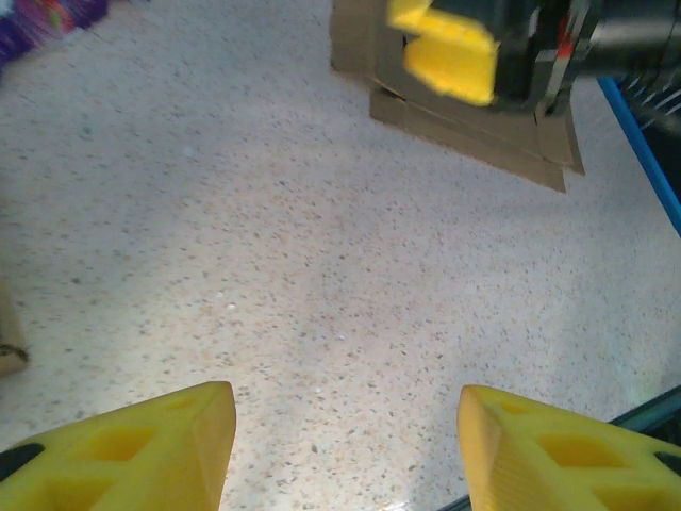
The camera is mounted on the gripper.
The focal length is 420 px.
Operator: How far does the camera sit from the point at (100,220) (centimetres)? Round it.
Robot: Approximately 26 centimeters.
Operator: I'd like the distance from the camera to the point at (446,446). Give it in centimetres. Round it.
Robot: Approximately 30 centimeters.
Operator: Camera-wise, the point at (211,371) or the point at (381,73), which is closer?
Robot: The point at (211,371).
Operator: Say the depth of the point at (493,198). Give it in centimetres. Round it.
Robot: Approximately 43 centimeters.
